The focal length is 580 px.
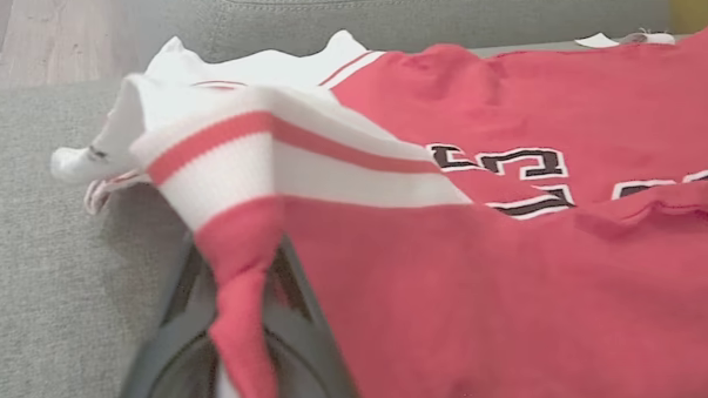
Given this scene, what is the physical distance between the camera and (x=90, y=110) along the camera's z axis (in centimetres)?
27.7

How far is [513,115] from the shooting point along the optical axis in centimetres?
29.5

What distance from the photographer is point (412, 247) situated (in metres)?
0.140

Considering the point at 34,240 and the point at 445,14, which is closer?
the point at 34,240

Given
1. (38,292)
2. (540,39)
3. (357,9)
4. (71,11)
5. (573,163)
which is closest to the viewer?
(38,292)

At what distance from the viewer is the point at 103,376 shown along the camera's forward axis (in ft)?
0.520

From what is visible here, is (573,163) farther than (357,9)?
No

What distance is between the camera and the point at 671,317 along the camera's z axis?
0.194m

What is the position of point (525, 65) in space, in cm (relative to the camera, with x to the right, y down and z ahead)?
(9.4, -7.6, 34.7)

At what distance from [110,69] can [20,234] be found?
89.1cm

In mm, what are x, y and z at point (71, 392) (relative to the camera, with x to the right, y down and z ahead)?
(-80, 56, 153)

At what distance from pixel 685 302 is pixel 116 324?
17.5 cm

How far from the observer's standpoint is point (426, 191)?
5.83 inches

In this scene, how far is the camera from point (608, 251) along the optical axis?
21.3cm

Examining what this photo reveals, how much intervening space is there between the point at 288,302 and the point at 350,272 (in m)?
0.038

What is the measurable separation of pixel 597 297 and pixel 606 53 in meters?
0.237

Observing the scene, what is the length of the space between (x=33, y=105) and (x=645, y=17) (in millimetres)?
649

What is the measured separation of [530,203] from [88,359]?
0.171 metres

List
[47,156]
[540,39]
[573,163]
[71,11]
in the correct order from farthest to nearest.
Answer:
[71,11]
[540,39]
[573,163]
[47,156]

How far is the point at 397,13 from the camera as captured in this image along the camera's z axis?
0.552 meters

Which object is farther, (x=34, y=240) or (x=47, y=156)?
(x=47, y=156)

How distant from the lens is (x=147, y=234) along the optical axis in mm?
204

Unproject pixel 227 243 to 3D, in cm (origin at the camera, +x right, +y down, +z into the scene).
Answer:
(-1.8, 0.7, 8.2)
